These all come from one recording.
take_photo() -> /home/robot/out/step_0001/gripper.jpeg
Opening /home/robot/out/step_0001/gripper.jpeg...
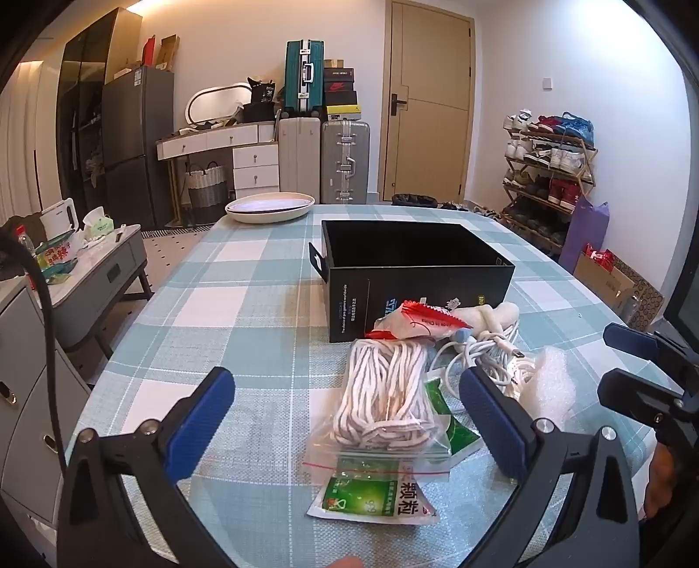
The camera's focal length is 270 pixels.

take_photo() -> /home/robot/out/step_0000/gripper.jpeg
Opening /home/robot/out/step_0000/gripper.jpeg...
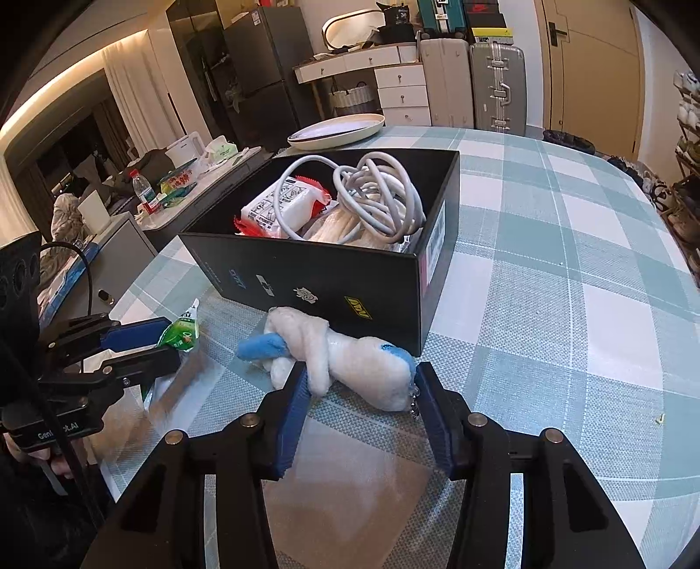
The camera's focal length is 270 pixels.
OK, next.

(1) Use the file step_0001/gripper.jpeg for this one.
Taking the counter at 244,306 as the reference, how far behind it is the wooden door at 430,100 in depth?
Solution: 1.66 m
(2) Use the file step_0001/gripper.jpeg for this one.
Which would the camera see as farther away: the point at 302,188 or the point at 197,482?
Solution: The point at 302,188
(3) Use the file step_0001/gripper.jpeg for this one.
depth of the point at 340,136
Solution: 1.66 m
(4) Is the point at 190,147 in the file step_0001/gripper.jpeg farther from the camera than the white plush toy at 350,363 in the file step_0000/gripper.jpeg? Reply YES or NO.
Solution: YES
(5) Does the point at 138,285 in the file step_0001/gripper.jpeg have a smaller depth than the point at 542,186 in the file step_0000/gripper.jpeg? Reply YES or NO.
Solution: NO
